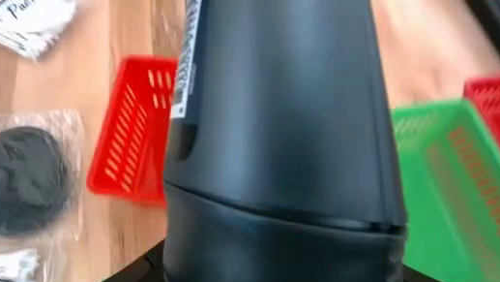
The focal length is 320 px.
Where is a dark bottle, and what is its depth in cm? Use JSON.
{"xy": [286, 229], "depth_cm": 5.3}
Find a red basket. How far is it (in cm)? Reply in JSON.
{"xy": [125, 174], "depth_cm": 23.9}
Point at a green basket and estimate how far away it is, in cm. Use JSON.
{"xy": [469, 206], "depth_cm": 24.2}
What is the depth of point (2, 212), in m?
0.23
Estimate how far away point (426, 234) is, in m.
0.25
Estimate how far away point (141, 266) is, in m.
0.07
